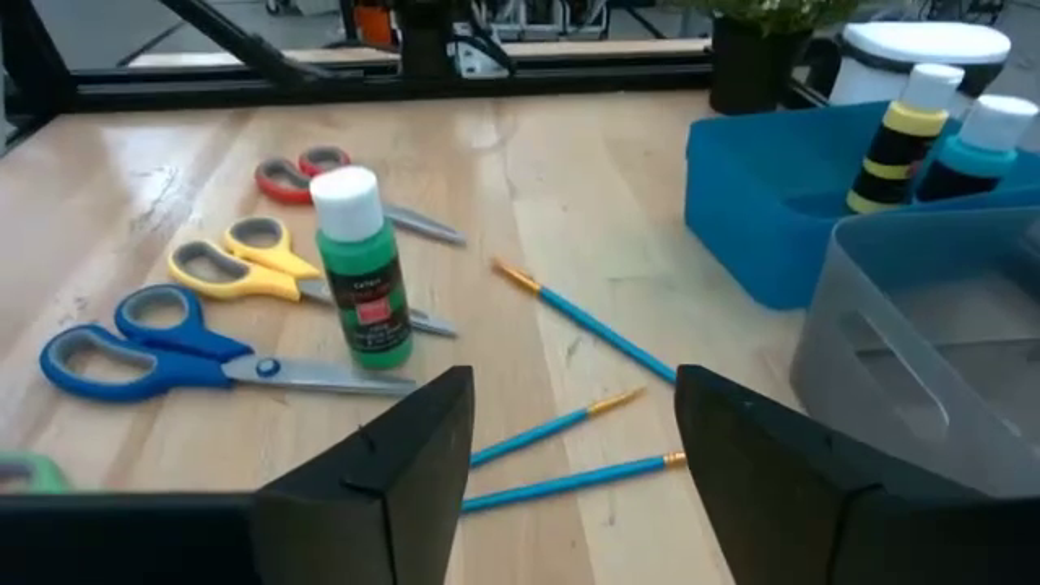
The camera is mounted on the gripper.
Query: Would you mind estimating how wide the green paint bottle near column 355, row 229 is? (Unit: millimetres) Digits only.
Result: 30
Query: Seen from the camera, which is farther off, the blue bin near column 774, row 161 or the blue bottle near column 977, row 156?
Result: blue bin
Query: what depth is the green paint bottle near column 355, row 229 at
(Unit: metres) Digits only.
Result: 0.215
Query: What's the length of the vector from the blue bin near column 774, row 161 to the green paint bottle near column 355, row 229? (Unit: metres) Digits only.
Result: 0.303
